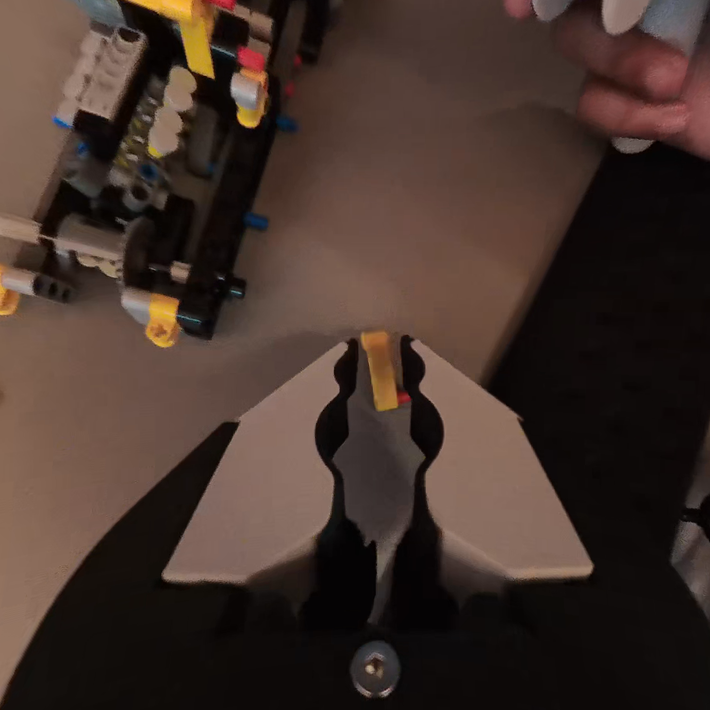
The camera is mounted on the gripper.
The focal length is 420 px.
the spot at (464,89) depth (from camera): 0.22 metres.
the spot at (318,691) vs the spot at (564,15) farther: The spot at (564,15).
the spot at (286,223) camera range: 0.18 metres.
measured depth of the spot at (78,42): 0.18 metres.
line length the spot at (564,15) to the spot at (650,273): 0.11 metres.
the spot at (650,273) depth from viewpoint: 0.19 metres.
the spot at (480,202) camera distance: 0.20 metres.
